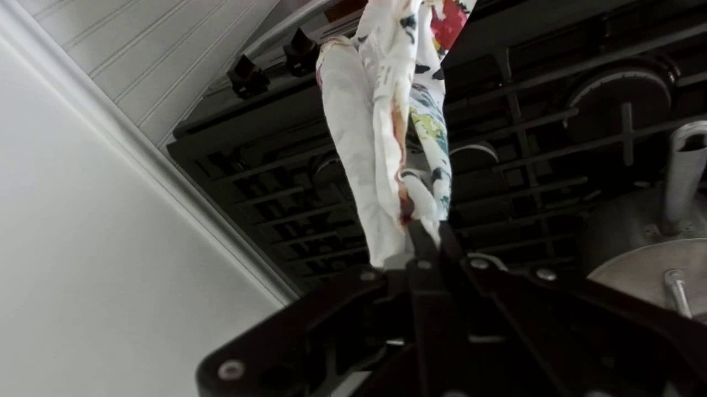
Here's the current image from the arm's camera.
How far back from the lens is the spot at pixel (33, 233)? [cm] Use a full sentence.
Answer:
Relative to the camera, the spot at pixel (33, 233) sits at a depth of 48.7 centimetres.
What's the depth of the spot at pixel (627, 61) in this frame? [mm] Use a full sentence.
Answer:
The range from the camera to the spot at pixel (627, 61) is 439 millimetres.
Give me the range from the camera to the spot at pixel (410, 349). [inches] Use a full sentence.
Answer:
From the lens, the spot at pixel (410, 349) is about 3.7 inches away.
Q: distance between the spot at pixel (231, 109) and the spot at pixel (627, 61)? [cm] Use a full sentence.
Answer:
The direct distance between the spot at pixel (231, 109) and the spot at pixel (627, 61) works out to 47.6 centimetres.
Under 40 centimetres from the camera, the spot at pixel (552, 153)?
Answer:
No.
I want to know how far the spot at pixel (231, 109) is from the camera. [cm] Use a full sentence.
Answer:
The spot at pixel (231, 109) lies at roughly 54.9 centimetres from the camera.
